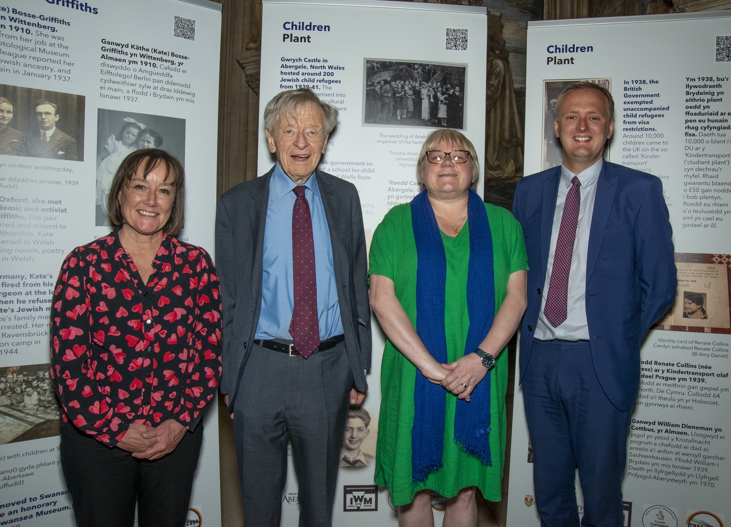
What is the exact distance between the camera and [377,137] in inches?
109

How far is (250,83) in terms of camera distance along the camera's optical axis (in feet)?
18.2

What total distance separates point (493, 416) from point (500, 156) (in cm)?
427

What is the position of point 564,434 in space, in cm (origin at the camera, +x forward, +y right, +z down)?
(214, 94, 81)

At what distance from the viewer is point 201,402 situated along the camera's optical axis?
175cm

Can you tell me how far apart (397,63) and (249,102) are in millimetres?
3923

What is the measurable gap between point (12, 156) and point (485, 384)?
2443 millimetres

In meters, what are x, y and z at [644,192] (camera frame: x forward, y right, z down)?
(2.07, 1.27, -0.33)

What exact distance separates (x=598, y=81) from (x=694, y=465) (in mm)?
2342

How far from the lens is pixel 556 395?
2.11 metres

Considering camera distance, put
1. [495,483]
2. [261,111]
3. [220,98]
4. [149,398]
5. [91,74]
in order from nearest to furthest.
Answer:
[149,398] → [495,483] → [91,74] → [261,111] → [220,98]

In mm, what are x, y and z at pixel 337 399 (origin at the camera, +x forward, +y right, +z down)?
(1910, -118, 574)

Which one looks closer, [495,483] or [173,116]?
[495,483]

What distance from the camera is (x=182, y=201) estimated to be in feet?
6.24

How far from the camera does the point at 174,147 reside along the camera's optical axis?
2.50 metres

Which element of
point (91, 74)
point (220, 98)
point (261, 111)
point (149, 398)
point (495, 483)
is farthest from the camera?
point (220, 98)

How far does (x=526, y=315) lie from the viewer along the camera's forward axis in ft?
7.25

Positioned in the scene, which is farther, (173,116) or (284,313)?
(173,116)

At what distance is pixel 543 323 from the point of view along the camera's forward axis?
2.17 m

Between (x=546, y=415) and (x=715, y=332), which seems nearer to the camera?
(x=546, y=415)

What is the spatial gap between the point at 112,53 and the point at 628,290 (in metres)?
2.80

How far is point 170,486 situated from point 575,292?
6.19 ft

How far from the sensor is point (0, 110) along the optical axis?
2135mm
